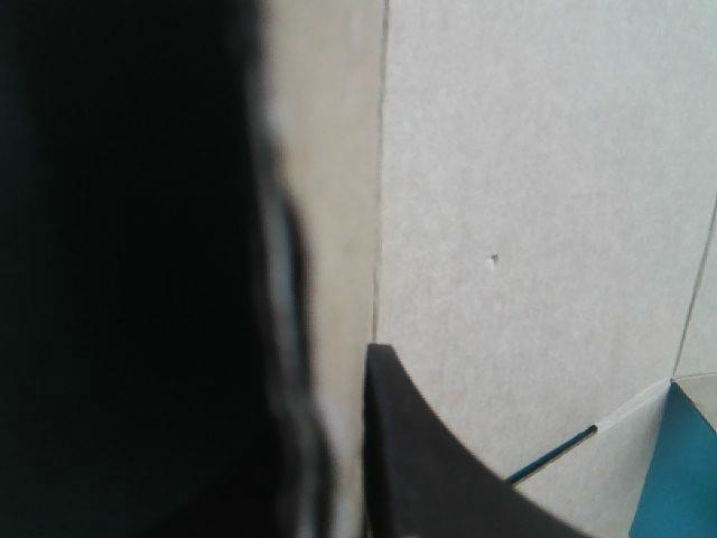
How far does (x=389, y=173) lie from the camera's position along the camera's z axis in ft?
0.41

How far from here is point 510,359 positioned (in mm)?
176

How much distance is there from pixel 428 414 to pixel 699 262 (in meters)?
0.19

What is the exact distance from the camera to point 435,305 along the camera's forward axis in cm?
14.7

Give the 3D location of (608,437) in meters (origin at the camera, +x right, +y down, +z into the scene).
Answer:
(0.109, 0.084, 0.239)

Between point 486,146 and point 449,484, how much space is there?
90 mm

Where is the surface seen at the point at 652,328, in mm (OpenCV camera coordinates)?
(121, 36, 227)

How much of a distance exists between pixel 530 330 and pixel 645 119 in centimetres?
7.4

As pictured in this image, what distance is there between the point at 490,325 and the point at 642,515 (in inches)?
7.94

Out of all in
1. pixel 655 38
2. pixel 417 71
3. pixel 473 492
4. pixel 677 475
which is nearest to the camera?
pixel 473 492

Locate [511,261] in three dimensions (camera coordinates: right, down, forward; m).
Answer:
(0.045, 0.006, 0.159)

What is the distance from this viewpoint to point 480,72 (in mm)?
128

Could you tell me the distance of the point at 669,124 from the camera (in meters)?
0.18

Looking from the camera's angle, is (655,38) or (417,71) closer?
(417,71)

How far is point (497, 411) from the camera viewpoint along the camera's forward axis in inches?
7.18

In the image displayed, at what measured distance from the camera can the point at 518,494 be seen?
67mm

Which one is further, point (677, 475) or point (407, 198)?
point (677, 475)

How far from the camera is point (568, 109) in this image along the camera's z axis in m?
0.15

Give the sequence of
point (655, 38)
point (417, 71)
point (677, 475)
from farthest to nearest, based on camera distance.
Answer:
1. point (677, 475)
2. point (655, 38)
3. point (417, 71)

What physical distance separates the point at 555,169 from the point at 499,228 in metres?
0.02

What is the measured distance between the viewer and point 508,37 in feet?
0.42

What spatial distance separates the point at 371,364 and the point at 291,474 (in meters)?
0.04

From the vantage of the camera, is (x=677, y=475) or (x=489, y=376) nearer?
(x=489, y=376)
